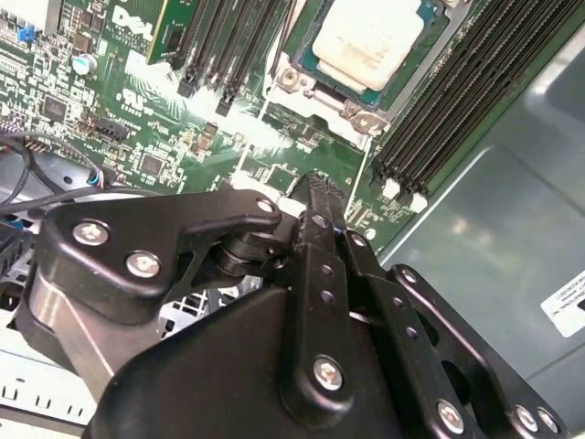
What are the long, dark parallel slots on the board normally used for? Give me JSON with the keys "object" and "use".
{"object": "memory slots", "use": "holding RAM modules and connecting them to the motherboard"}
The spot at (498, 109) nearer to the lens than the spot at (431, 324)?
No.
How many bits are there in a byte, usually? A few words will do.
Eight bits
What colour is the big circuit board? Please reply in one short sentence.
The circuit board is green.
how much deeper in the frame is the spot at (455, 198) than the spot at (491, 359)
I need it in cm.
11.8 centimetres.
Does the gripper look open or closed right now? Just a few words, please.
It looks closed.
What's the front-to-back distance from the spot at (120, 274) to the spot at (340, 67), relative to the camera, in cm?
11.6 centimetres.
